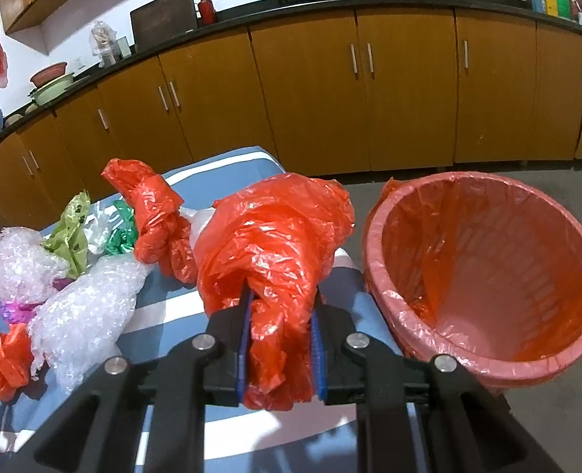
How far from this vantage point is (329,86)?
0.939m

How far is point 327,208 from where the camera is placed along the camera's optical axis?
0.480 feet

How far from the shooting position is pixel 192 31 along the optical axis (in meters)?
0.817

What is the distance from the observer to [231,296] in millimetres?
117

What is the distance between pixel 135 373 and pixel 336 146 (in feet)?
3.717

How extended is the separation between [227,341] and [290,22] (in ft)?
3.398

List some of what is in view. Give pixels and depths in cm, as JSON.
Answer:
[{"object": "larger red plastic bag", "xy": [278, 237], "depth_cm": 11.7}]

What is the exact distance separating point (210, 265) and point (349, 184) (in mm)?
1188

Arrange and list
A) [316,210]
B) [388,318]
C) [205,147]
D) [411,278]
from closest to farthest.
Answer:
1. [316,210]
2. [388,318]
3. [411,278]
4. [205,147]

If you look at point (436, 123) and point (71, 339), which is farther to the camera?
point (436, 123)

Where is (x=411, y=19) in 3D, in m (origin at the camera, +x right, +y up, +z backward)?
(0.426, 0.731, -0.723)

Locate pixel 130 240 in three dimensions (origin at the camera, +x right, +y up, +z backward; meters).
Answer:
(-0.186, -0.007, -0.300)

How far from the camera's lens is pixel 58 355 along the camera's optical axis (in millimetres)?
156

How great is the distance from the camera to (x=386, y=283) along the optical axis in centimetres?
22.8

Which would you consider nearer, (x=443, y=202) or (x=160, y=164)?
(x=443, y=202)

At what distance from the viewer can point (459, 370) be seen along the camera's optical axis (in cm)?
6.5

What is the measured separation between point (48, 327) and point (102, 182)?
1472mm

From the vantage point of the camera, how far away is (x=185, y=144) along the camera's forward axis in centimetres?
114.7
